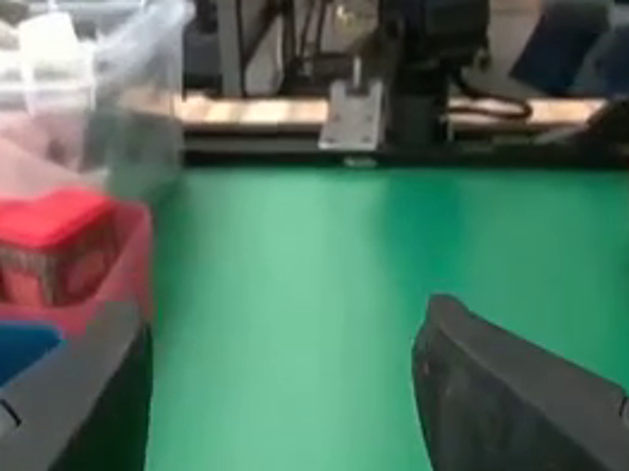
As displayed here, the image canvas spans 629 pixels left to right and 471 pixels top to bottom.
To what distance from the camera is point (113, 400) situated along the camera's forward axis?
0.252 feet

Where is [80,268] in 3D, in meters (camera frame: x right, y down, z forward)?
(-0.141, 0.020, 0.454)

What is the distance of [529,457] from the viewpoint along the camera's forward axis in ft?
0.25

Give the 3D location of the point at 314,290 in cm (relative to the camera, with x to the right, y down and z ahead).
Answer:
(-0.2, 3.7, 53.7)

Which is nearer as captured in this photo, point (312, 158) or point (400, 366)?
point (400, 366)

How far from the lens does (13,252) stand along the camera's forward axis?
43.6cm

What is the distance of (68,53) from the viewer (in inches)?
18.54

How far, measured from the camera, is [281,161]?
734 millimetres

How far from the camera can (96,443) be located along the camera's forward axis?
7.1 cm

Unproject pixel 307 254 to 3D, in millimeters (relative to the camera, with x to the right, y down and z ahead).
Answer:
(-7, 14, 581)

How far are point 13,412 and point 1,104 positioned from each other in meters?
0.46

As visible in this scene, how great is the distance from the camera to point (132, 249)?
0.45 metres

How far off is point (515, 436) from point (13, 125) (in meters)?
0.47

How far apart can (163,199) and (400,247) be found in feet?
0.71

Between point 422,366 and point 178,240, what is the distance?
20.28 inches

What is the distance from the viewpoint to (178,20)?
2.034 ft

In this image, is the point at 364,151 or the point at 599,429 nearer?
the point at 599,429

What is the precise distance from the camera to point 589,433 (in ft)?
0.23

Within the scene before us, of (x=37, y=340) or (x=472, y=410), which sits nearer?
(x=472, y=410)

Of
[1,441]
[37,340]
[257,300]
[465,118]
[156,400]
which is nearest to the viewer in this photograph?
[1,441]

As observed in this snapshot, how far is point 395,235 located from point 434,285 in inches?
2.94

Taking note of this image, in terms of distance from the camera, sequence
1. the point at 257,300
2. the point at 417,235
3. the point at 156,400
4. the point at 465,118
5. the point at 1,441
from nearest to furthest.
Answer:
the point at 1,441
the point at 156,400
the point at 257,300
the point at 417,235
the point at 465,118

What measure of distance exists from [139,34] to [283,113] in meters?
0.34
